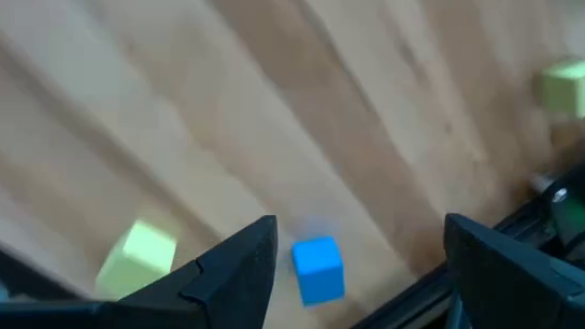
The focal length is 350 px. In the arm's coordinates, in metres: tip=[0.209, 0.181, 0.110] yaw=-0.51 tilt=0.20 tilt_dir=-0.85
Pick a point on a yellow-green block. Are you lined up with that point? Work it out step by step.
Yellow-green block: at (579, 81)
Going straight down, the gripper lands at: (309, 118)
Gap right in the image: about 0.169 m
Gap up in the image: about 0.024 m
Image right, in the arm's axes = (cos(yaw), sin(yaw)) = (cos(-0.51), sin(-0.51)) = (0.873, -0.488)
Image up, in the arm's axes = (-sin(yaw), cos(yaw)) = (0.488, 0.873)
Move = gap right * image right + gap up * image up = 0.169 * (0.873, -0.488) + 0.024 * (0.488, 0.873) = (0.159, -0.062) m
Target = tip + move = (0.209, 0.181) + (0.159, -0.062) = (0.368, 0.119) m
Distance to move = sqrt(0.159^2 + (-0.062)^2) = 0.171 m
Lined up (within 0.02 m)? 0.171 >= 0.02, so no
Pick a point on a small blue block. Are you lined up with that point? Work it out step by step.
Small blue block: at (318, 263)
Going straight down, the gripper lands at: (309, 118)
Gap right in the image: about 0.000 m
Gap up in the image: about -0.093 m
Image right, in the arm's axes = (cos(yaw), sin(yaw)) = (cos(-0.51), sin(-0.51)) = (0.873, -0.488)
Image up, in the arm's axes = (-sin(yaw), cos(yaw)) = (0.488, 0.873)
Move = gap right * image right + gap up * image up = 0.000 * (0.873, -0.488) + (-0.093) * (0.488, 0.873) = (-0.045, -0.081) m
Target = tip + move = (0.209, 0.181) + (-0.045, -0.081) = (0.164, 0.100) m
Distance to move = sqrt((-0.045)^2 + (-0.081)^2) = 0.093 m
Lined up (within 0.02 m)? 0.093 >= 0.02, so no
